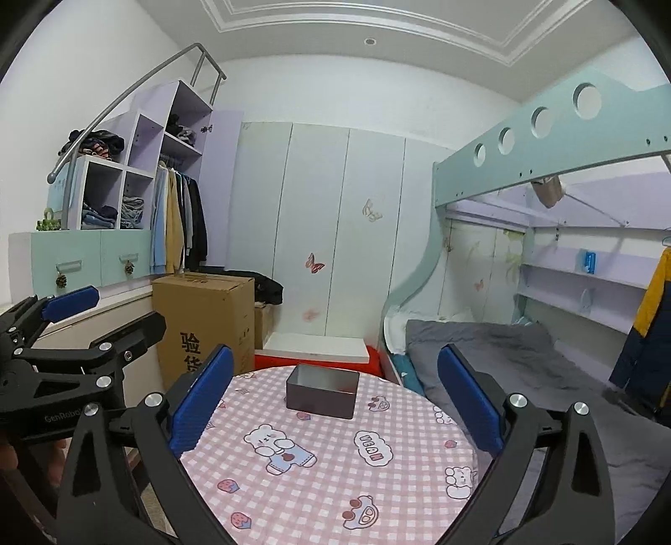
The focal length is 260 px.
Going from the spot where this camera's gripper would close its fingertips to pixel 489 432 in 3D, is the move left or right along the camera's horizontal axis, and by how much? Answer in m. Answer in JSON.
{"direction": "right", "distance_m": 0.050}

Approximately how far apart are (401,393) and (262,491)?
0.415m

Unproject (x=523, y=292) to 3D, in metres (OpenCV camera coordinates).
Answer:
(1.497, 0.152, 1.653)

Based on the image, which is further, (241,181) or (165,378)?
(241,181)

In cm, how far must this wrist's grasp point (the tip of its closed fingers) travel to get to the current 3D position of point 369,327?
169.4

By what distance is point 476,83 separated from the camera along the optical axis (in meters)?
1.549

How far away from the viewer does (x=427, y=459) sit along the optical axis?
1.134 feet

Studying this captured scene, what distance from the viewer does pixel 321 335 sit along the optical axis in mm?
1771

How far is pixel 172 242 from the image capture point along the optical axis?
1.175m

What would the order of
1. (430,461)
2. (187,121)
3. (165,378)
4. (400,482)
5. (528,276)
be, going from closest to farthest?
(400,482)
(430,461)
(165,378)
(187,121)
(528,276)

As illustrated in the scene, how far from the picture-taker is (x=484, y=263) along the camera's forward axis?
1705mm

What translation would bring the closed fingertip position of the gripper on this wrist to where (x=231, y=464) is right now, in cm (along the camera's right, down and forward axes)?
(-16.3, 26.5, 17.4)

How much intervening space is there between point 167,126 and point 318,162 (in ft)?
3.365

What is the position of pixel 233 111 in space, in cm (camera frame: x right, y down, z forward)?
(-71.3, -115.4, 148.4)

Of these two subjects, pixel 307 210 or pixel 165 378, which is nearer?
pixel 165 378

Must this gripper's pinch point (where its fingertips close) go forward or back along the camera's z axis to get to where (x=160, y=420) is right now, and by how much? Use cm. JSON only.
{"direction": "back", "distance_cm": 6.9}

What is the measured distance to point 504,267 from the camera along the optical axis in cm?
170.8

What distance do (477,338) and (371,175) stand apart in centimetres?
124.5

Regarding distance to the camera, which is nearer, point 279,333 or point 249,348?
point 249,348

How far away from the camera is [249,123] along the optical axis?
61.95 inches

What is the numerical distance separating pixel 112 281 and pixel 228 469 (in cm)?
100.8

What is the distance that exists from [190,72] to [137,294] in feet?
5.798

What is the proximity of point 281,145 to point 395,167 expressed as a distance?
2.610ft

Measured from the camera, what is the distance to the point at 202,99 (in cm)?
126.8

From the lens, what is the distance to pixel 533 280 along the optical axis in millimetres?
1590

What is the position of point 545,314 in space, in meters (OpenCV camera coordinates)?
(1.566, 0.301, 1.437)

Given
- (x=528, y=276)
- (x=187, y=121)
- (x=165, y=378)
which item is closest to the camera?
(x=165, y=378)
